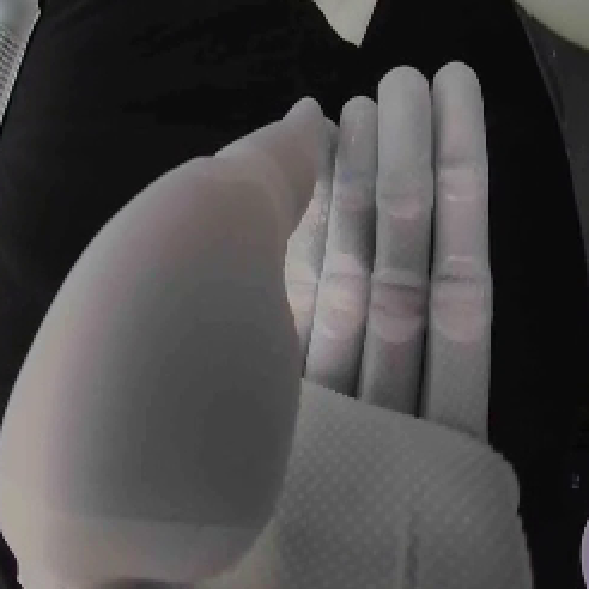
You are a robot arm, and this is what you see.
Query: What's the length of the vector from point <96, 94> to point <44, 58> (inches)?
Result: ~17.5 in
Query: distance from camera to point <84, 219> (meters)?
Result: 0.731 m or so.
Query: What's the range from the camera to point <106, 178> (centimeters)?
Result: Depth: 72.8 cm.
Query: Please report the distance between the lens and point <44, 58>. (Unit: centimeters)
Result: 85.6 cm, roughly.
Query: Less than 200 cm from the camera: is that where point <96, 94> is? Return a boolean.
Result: true
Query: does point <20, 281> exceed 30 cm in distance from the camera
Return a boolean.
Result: true
